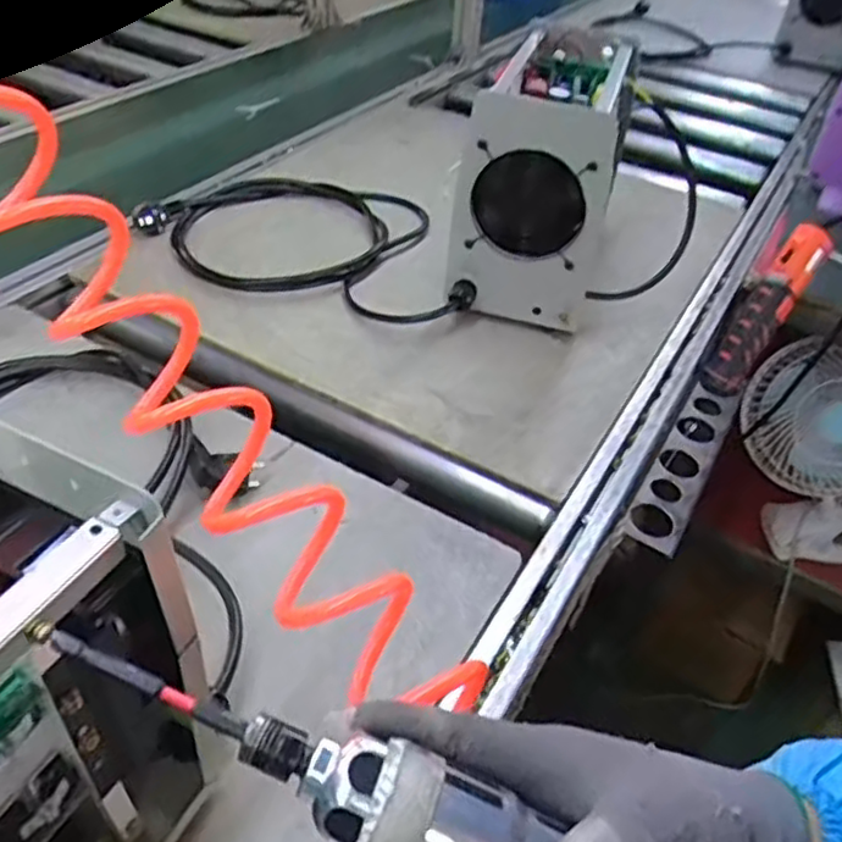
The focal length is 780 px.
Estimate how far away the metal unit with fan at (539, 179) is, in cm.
87.3
